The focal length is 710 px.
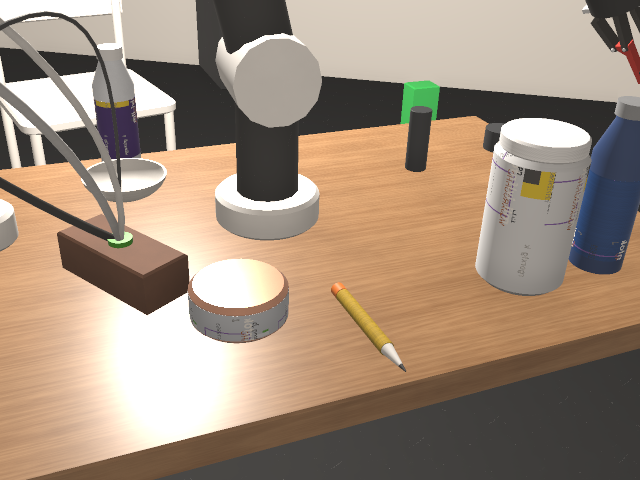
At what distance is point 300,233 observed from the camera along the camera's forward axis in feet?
2.429

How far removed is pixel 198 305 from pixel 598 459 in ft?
4.071

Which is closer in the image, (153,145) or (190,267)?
(190,267)

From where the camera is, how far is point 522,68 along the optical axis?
371.1 centimetres

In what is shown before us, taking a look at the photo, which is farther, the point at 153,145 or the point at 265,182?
the point at 153,145

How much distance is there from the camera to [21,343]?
57.1cm

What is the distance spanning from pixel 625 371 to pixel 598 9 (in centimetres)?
124.1

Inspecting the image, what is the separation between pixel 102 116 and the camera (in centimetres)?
84.0

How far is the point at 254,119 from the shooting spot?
669 mm

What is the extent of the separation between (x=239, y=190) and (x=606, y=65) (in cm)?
337.4

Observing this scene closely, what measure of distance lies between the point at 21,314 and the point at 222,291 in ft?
0.584

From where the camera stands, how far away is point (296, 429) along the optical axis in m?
0.520

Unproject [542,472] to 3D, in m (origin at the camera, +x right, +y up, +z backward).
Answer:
(0.464, -0.485, -1.476)

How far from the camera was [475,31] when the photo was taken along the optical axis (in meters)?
3.670

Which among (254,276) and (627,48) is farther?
(627,48)

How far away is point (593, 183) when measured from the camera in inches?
26.11

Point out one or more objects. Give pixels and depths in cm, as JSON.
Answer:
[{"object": "jar", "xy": [532, 205], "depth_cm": 60.5}, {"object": "bottle", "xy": [610, 194], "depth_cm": 65.4}]

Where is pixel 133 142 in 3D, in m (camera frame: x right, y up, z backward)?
(-0.228, 0.119, -0.866)
